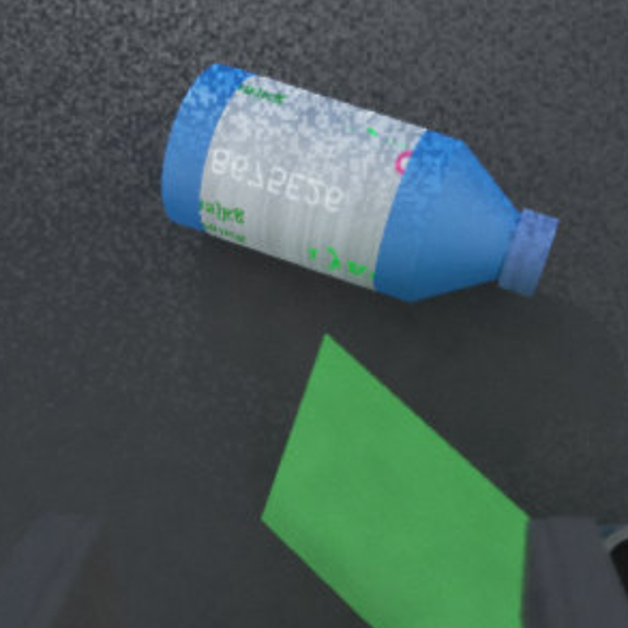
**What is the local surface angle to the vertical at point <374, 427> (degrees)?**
around 22 degrees

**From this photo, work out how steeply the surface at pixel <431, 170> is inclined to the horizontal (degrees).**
around 15 degrees

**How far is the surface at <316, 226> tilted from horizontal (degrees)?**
around 45 degrees

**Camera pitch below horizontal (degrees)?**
around 76 degrees

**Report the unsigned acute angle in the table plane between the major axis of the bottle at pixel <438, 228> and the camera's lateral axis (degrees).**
around 21 degrees

